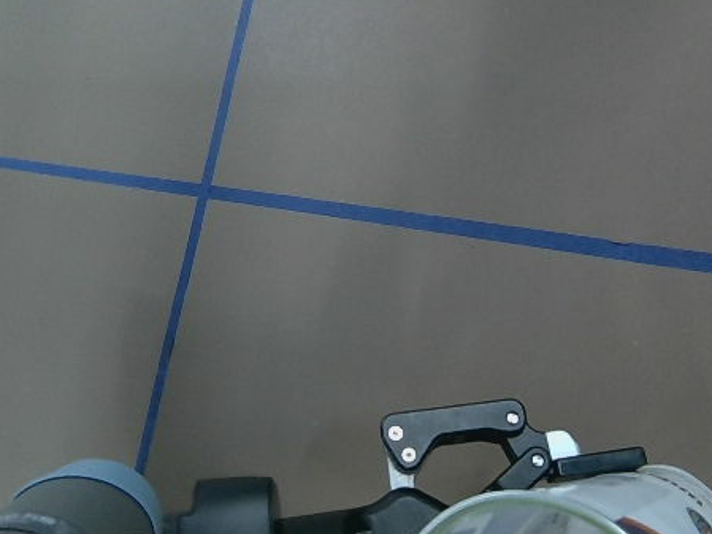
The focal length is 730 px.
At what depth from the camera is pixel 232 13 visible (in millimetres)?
566

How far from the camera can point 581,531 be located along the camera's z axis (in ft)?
0.57

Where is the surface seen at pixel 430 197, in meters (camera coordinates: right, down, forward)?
(0.046, -0.043, 0.448)

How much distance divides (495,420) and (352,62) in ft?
0.99

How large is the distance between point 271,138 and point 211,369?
16.9 centimetres

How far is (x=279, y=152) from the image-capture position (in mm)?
519

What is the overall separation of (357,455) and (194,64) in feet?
1.08

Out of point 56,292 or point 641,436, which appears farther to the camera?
point 56,292

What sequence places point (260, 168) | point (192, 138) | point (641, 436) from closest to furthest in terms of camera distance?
point (641, 436)
point (260, 168)
point (192, 138)

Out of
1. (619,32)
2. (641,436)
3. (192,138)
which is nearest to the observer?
(641,436)

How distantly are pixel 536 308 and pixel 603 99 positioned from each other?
0.12 m

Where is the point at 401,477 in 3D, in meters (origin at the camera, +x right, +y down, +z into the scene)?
(0.018, 0.081, 0.277)

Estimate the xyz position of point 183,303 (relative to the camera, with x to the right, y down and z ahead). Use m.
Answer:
(-0.127, 0.027, 0.546)

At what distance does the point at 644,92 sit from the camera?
388 mm

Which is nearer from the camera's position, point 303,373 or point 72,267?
point 303,373

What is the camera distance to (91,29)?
656 millimetres

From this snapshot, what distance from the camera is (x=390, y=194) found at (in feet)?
1.52

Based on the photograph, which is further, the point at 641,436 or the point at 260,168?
the point at 260,168

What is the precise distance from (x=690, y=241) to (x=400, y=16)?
0.24 metres

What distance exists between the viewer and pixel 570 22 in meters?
0.42

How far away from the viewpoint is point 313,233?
0.49 meters

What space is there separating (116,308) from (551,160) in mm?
356

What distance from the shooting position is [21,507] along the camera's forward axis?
0.35m
